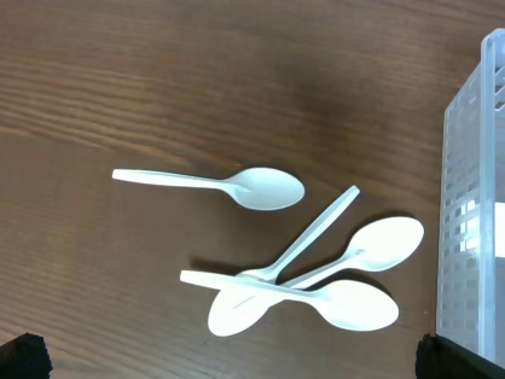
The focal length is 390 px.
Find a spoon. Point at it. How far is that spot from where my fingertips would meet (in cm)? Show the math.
Where the fingertips would meet: at (223, 356), depth: about 9.5 cm
Spoon: at (358, 308), depth: about 30.5 cm
Forward = object depth - fingertip depth = 30.5 - 9.5 = 21.0 cm
Right of the fingertips: about 10.3 cm
Down from the fingertips: about 3.7 cm
Straight-line distance = sqrt(forward^2 + right^2 + down^2) = sqrt(21.0^2 + 10.3^2 + 3.7^2) = 23.7 cm
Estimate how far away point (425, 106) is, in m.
0.347
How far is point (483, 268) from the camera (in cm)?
23.3
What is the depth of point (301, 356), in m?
0.306
